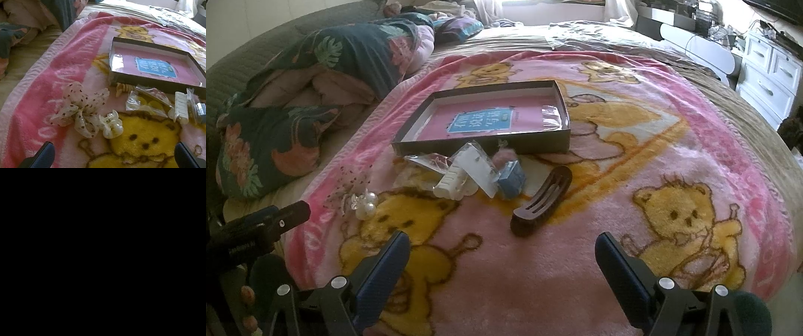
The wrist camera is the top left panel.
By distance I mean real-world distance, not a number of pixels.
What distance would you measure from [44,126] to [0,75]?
238mm

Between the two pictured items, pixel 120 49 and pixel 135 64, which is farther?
pixel 120 49

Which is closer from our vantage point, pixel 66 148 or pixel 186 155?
pixel 186 155

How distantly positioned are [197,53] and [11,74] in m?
0.777

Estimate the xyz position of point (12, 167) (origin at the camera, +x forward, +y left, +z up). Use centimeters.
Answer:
(17.1, 14.7, -12.4)

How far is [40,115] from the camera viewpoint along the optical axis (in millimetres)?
257

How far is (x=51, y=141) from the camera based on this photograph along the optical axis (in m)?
0.220

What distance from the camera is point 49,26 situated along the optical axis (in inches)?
25.16

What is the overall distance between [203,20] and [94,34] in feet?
8.816

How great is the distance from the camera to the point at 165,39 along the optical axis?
2.139 feet

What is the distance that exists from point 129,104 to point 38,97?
18.9 centimetres

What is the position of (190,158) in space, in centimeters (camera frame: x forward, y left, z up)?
(7.4, -5.8, -4.7)

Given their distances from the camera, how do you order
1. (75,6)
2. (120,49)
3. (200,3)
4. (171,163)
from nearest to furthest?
(171,163) → (120,49) → (75,6) → (200,3)

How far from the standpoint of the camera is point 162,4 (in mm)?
2507

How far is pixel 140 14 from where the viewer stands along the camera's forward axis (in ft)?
3.544

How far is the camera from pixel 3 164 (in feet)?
0.552

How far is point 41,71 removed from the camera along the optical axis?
35.9cm

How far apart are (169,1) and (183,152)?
3212 mm

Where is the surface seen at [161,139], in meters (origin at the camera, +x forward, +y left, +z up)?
(0.229, -0.103, -0.096)

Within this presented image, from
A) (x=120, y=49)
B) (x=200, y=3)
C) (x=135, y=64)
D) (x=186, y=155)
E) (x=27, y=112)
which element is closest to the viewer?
(x=186, y=155)

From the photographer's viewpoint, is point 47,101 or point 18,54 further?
point 18,54

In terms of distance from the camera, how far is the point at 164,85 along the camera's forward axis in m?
0.323

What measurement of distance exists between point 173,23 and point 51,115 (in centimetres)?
109.1
